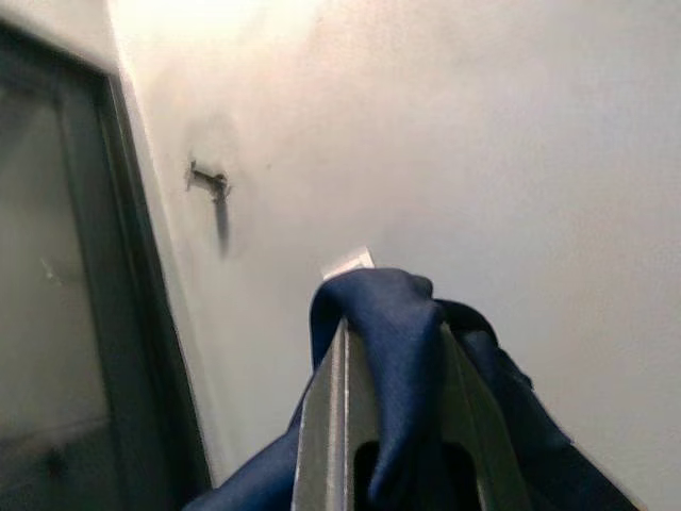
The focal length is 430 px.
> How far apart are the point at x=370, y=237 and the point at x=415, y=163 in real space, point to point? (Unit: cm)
10.7cm
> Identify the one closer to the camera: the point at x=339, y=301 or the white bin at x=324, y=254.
no white bin in view
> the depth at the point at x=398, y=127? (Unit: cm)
54.4cm
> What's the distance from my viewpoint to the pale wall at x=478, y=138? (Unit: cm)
48.7cm
